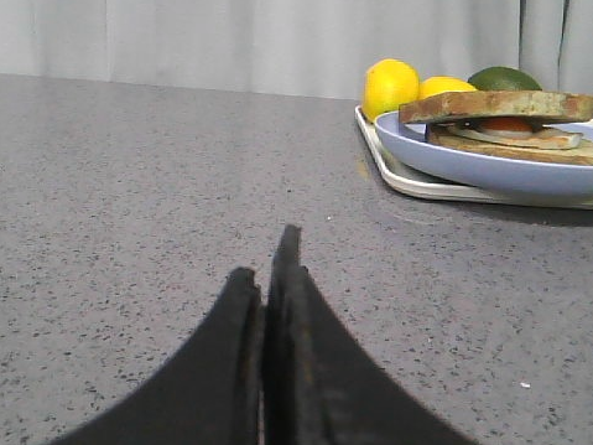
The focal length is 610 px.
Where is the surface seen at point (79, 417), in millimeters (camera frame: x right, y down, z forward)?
(-81, 72, 233)

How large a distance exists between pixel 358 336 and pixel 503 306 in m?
0.09

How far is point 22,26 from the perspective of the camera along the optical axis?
732 mm

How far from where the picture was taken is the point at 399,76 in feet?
2.08

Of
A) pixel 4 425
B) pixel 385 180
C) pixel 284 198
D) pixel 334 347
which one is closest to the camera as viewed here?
pixel 334 347

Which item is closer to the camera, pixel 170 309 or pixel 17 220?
pixel 170 309

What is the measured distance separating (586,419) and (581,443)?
1.6 cm

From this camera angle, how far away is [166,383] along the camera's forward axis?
78 mm

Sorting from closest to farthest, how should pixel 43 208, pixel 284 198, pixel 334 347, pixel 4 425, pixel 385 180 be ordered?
pixel 334 347, pixel 4 425, pixel 43 208, pixel 284 198, pixel 385 180

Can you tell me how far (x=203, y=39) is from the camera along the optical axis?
745 millimetres

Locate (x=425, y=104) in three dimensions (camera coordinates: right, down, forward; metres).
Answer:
(0.107, -0.098, 0.502)

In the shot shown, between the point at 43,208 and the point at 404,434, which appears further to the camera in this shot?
the point at 43,208

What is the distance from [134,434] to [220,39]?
0.73 meters

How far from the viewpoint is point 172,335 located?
28.3 centimetres

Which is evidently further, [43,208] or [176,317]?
[43,208]

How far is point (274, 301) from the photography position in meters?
0.12

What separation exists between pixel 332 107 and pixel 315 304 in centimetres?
65.1

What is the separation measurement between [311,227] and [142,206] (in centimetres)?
11.7

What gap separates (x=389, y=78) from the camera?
632mm

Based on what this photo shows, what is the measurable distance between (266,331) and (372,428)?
1.98 inches

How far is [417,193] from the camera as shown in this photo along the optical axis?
46.0 centimetres

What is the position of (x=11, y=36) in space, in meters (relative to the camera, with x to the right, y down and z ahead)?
(-0.356, -0.232, 0.737)

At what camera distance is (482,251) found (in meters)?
0.39
